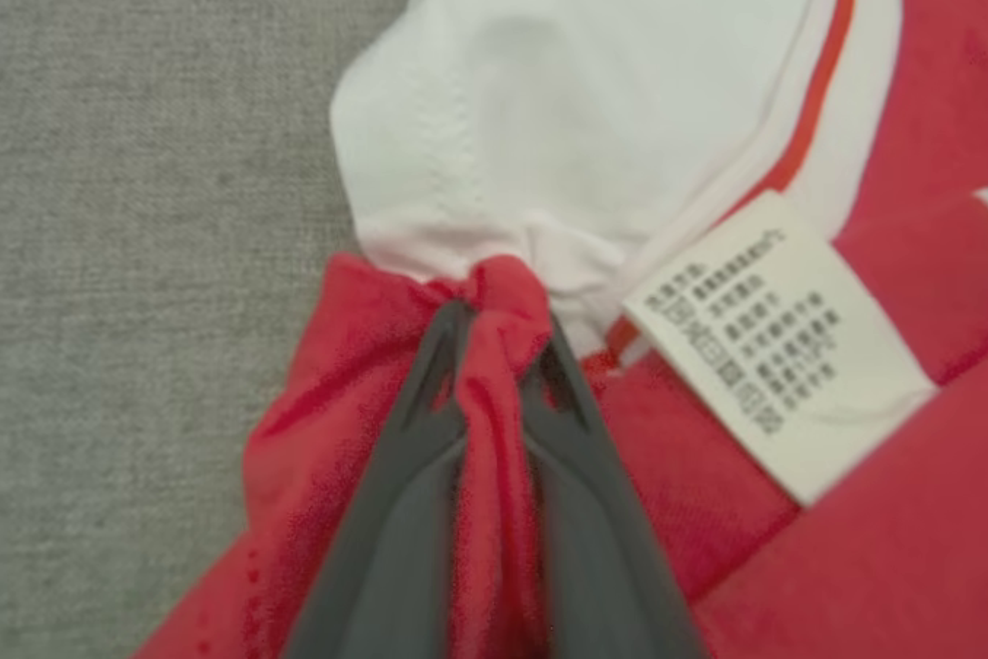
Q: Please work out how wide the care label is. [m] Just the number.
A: 0.034
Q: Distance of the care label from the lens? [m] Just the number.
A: 0.089
